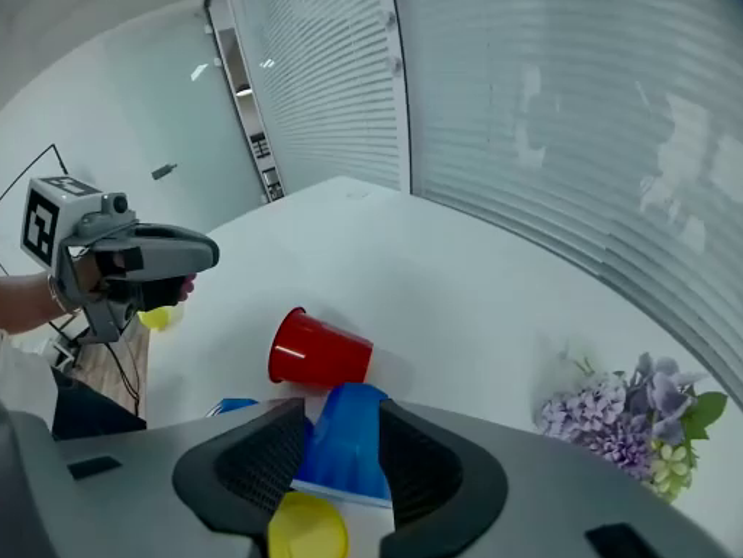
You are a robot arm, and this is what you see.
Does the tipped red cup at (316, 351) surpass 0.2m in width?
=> No.
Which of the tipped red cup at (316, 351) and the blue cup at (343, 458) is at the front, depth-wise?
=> blue cup
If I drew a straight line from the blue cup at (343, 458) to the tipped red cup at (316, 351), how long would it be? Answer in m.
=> 0.080
